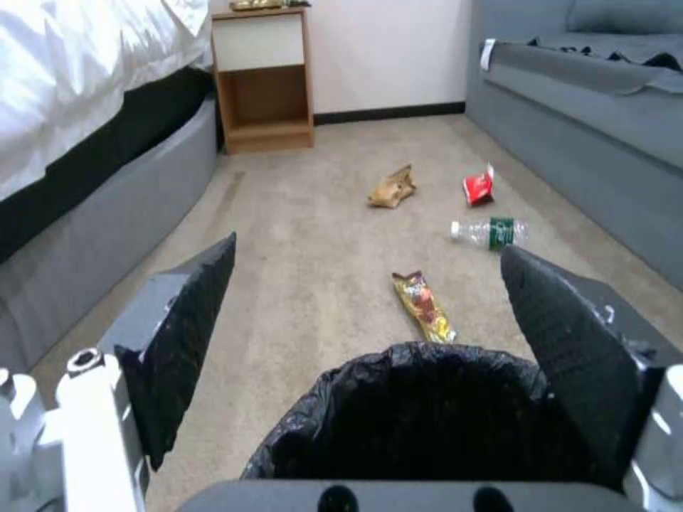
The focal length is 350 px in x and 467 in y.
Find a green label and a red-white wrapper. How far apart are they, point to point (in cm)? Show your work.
Green label: at (494, 232), depth ≈ 84.6 cm
Red-white wrapper: at (479, 188), depth ≈ 105.9 cm
Gap in the image plane ≈ 12.3 cm
Depth gap = 105.9 - 84.6 = 21.3 cm
Distance = sqrt(gap in the image plane^2 + depth gap^2) = sqrt(12.3^2 + 21.3^2) = 24.6 cm
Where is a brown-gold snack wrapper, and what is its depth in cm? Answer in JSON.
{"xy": [425, 306], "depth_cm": 71.6}
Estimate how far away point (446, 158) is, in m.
1.382
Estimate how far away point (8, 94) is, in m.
0.498
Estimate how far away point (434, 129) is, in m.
1.689
